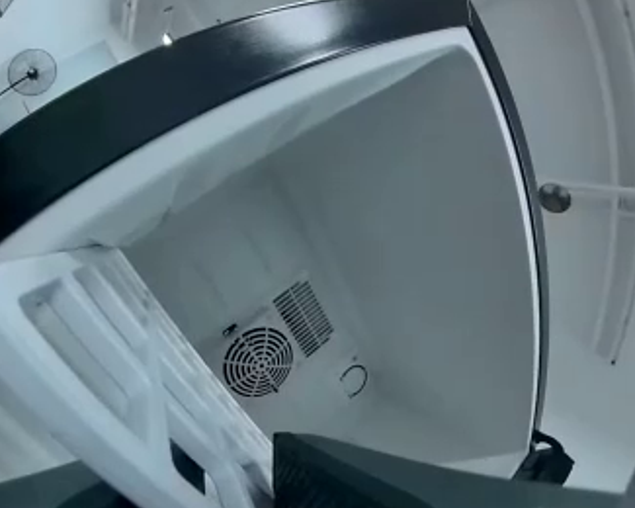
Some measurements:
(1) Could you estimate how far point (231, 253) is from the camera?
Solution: 0.266 metres
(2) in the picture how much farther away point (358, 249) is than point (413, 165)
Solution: 0.085 metres
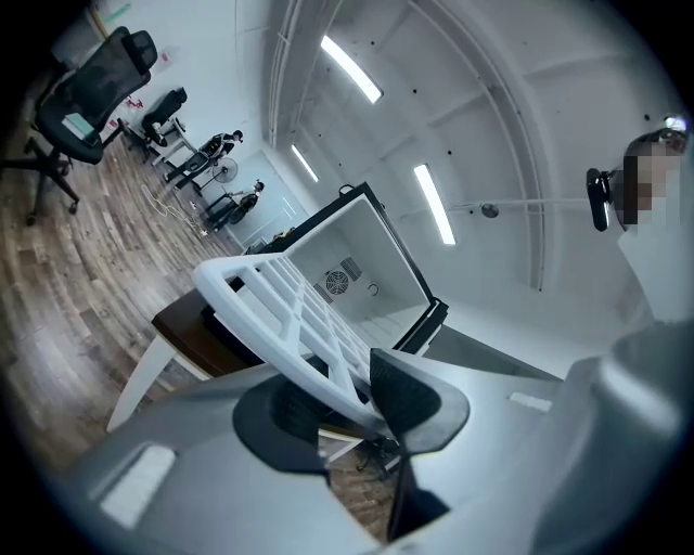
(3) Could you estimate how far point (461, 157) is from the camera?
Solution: 1.659 metres
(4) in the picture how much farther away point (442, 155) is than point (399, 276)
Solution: 1.359 metres
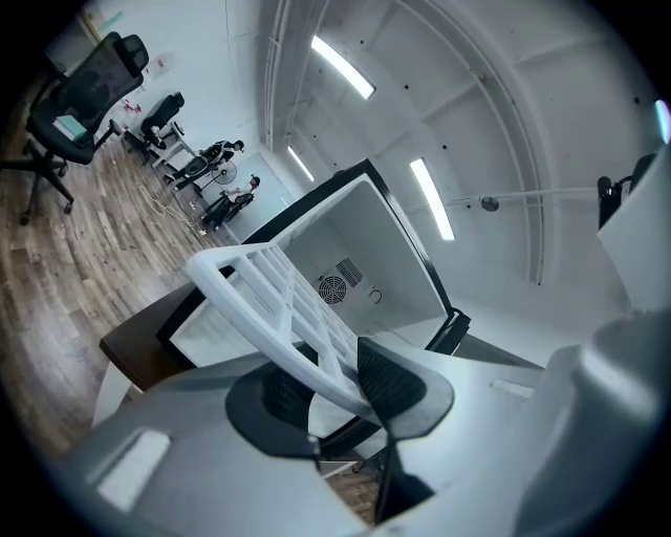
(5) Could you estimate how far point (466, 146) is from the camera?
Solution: 1.377 metres
